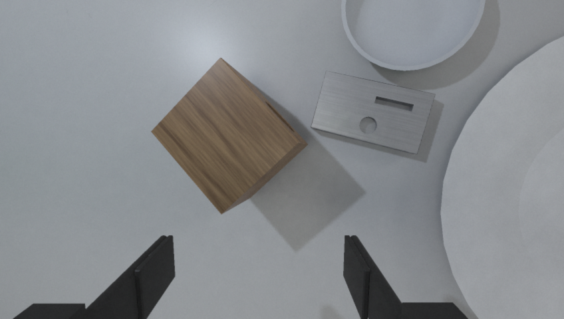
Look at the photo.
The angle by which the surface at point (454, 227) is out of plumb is 81°.
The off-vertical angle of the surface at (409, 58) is 50°.
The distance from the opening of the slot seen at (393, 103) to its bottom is 1.0 centimeters.
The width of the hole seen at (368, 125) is 1.3 centimeters.
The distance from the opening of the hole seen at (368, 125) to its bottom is 0.7 centimeters.
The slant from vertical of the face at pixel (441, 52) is 34°.
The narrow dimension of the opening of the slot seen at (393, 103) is 0.5 centimeters.
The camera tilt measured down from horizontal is 79°.
